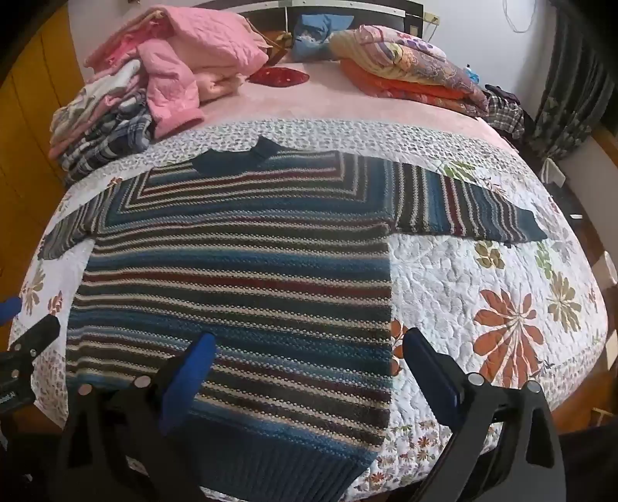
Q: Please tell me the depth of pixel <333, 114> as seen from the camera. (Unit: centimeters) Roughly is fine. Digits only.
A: 54
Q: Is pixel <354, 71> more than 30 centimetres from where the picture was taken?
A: yep
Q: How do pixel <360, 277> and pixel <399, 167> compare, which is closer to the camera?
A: pixel <360, 277>
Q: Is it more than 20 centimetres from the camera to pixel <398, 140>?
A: yep
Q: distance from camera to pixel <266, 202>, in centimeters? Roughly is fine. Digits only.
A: 35
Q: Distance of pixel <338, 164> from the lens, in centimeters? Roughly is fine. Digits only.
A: 39
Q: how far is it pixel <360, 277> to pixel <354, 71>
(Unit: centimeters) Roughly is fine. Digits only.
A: 85
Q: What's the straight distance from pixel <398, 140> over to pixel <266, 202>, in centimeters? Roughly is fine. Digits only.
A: 35
